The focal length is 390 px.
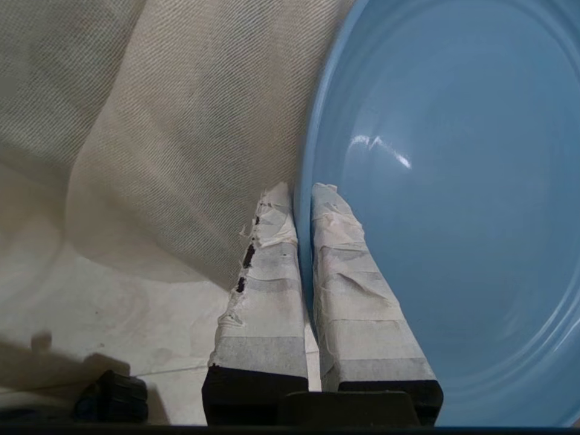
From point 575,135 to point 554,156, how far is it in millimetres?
13

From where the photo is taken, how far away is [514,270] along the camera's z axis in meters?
0.202

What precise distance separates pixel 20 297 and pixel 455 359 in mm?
534

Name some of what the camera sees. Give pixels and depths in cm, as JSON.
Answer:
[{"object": "plate", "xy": [478, 199], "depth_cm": 19.1}]

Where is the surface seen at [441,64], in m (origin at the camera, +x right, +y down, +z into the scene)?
(0.062, -0.063, 0.165)

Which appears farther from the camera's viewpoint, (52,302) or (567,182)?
(52,302)

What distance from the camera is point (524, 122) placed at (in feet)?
0.629

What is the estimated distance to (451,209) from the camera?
0.611 feet

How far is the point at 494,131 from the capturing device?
0.187 metres

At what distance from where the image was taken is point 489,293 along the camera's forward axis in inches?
7.75

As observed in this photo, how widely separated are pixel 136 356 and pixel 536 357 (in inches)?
21.25

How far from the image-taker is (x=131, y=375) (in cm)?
57.9

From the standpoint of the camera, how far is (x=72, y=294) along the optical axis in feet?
1.718

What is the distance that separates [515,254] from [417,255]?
0.059m

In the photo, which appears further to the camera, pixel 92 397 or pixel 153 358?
pixel 153 358

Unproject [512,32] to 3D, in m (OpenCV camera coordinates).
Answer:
(0.093, -0.078, 0.171)

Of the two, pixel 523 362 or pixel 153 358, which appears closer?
pixel 523 362

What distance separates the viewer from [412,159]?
17.4 centimetres
